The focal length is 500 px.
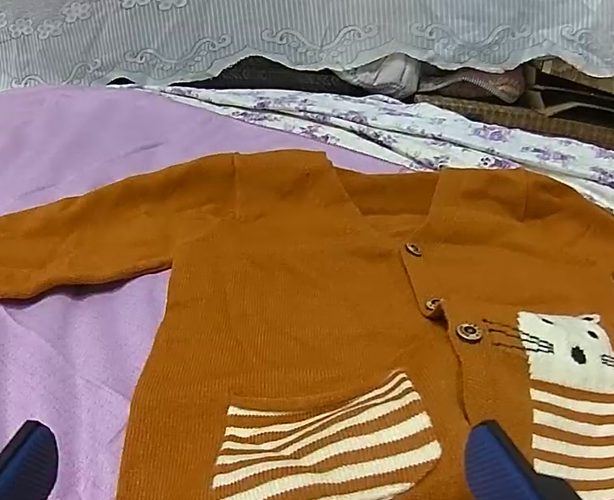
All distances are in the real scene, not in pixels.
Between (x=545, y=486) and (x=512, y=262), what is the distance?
0.943 feet

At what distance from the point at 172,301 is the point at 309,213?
0.477 ft

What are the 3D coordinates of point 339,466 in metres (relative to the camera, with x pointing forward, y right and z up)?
(0.156, 0.012, -0.072)

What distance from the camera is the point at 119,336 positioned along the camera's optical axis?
0.866ft

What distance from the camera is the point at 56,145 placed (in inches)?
19.32

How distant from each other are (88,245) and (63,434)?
170mm

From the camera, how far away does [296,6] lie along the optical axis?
690mm

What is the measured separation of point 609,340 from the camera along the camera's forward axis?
0.819 feet

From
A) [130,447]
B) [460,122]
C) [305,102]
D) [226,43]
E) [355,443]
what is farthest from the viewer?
[226,43]

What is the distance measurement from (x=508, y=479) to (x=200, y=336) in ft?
0.637

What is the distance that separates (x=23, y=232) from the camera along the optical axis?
0.328m

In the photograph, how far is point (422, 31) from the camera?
662 mm

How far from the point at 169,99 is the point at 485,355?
1.790 ft

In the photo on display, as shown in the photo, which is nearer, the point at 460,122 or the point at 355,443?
the point at 355,443

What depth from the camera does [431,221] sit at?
368mm

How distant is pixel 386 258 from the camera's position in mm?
333

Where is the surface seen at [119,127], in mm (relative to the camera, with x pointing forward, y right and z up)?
(548, -219, 149)

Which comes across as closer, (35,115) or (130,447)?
(130,447)

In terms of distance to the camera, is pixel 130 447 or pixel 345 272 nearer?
pixel 130 447

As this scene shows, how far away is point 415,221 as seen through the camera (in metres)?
0.388

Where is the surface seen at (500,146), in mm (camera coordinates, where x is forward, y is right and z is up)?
(509, 213, 115)

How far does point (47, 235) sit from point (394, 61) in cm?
55.9

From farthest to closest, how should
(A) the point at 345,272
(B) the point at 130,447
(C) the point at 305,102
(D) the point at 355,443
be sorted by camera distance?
(C) the point at 305,102
(A) the point at 345,272
(B) the point at 130,447
(D) the point at 355,443
